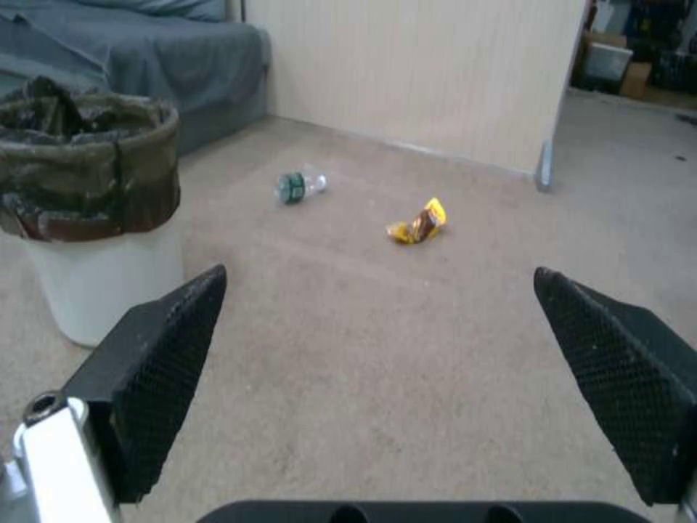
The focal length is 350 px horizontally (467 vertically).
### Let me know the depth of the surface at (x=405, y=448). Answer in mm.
494 mm.

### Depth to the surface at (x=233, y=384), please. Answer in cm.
54.8 cm.

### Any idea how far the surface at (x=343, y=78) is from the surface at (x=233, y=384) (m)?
1.327 m.

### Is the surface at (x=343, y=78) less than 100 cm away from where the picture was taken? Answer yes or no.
No.

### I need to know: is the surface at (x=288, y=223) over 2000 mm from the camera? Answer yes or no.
No.

